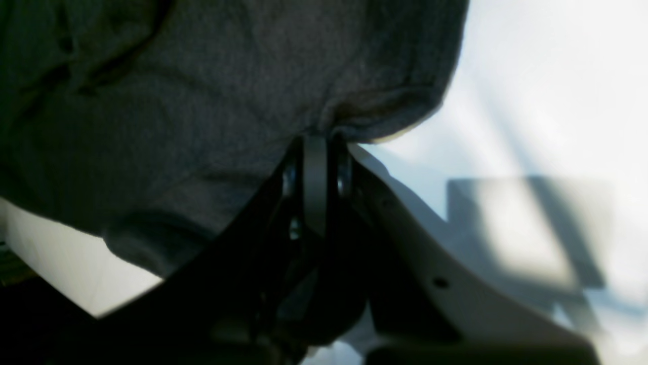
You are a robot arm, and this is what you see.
**At what distance from the camera does point [644, 27] appear in metres?**
0.083

**Which of point [318, 208] and point [485, 316] is at the front, depth-wise?**
point [485, 316]

**Does point [446, 291] lie beyond 0.1 meters of the camera? Return a boolean.**
false

**Point [455, 279] and point [645, 296]: which of them is farther from the lens?**
point [645, 296]

